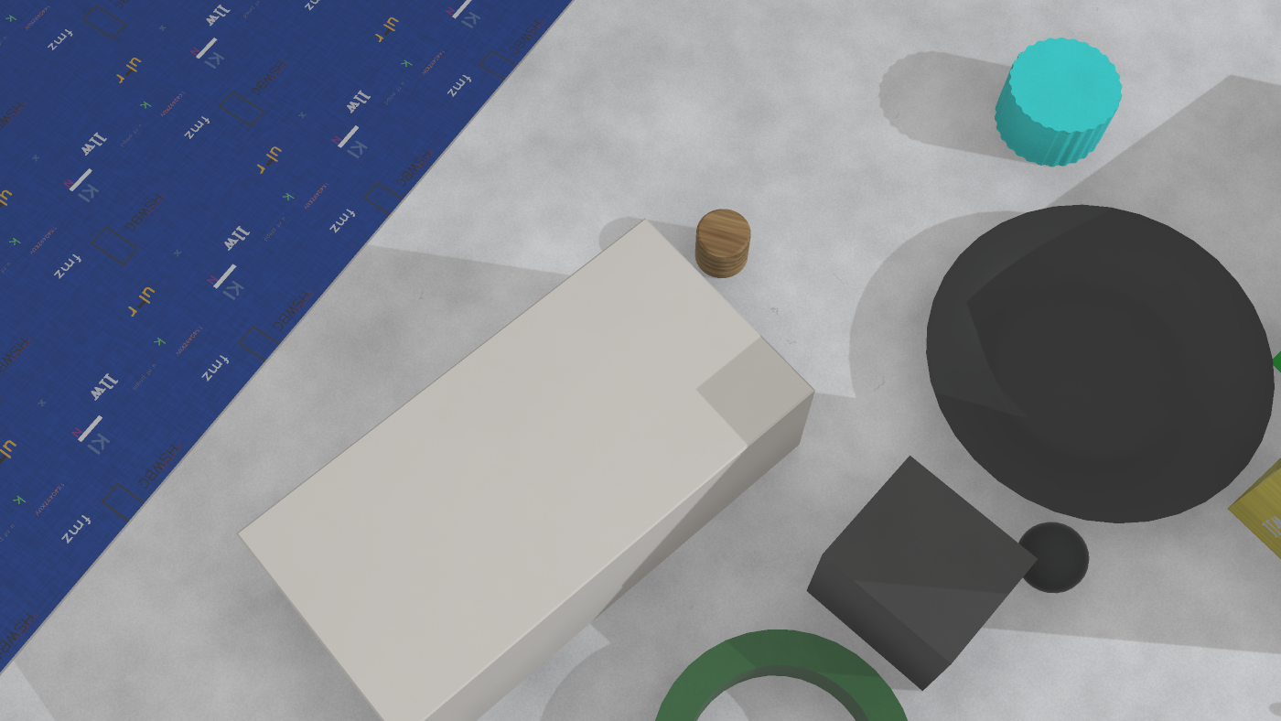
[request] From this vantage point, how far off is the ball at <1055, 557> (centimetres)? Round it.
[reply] 57
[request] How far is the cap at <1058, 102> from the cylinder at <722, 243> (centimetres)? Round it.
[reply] 17
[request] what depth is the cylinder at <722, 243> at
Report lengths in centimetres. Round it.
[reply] 63
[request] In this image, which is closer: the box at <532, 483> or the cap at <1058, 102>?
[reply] box
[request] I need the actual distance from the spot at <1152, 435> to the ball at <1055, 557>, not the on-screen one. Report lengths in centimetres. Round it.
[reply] 9
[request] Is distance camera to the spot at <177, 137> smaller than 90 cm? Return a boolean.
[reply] false
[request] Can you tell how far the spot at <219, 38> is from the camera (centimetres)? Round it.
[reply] 162
